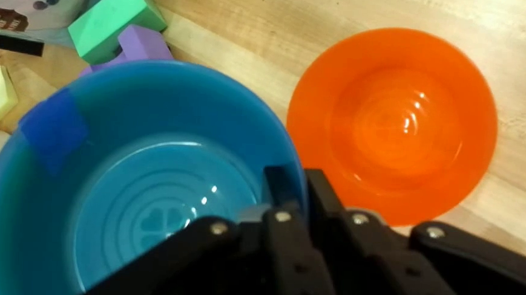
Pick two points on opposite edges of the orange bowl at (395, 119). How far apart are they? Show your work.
Physical size ≈ 12.2 cm
Opposite edges: (323, 52), (471, 192)
Size in pixels = sqrt((471 - 323)^2 + (192 - 52)^2) = 204 px
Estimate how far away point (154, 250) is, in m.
0.108
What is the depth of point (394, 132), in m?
0.312
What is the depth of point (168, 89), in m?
0.186
